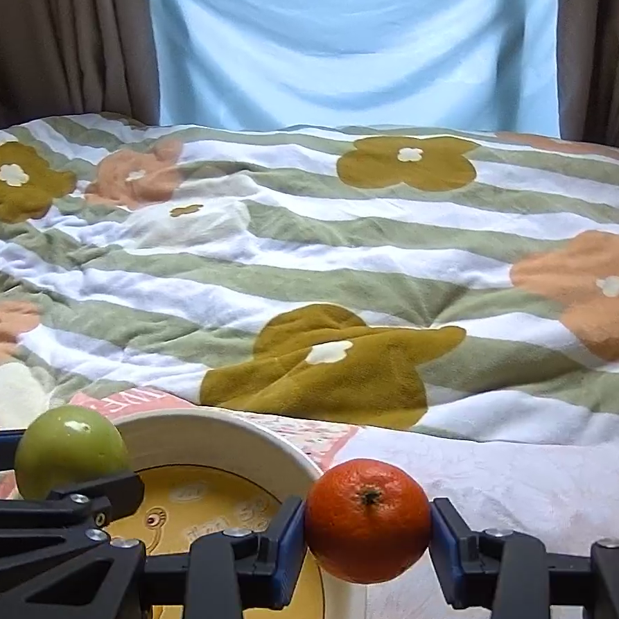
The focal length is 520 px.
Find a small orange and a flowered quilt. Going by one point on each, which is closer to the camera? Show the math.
Small orange: pixel (366, 525), depth ≈ 12.5 cm
Flowered quilt: pixel (520, 288), depth ≈ 67.4 cm
Depths: 12.5 < 67.4
Answer: small orange
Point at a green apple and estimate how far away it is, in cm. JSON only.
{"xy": [70, 444], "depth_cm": 18.7}
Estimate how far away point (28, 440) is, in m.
0.187
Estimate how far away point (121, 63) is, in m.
1.126
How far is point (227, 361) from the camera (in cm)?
62.6
